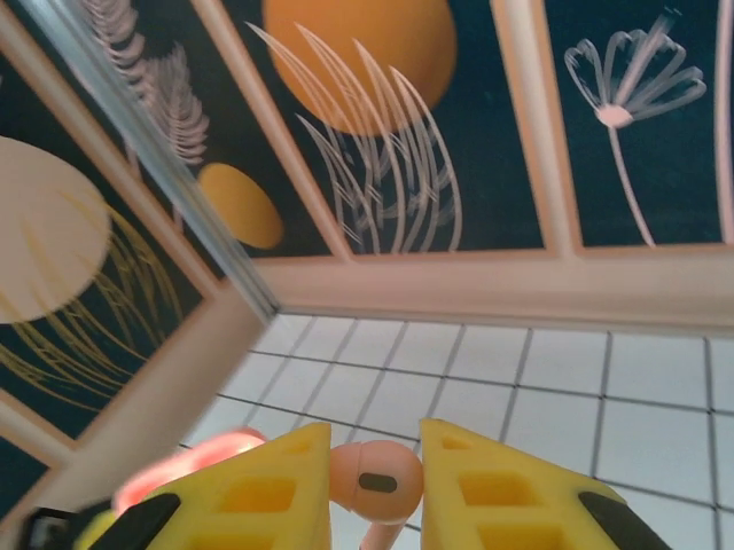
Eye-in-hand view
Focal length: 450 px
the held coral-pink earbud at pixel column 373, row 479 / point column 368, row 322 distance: 70.5 cm
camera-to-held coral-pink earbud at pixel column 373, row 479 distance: 8.6 cm
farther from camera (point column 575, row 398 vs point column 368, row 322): point column 368, row 322
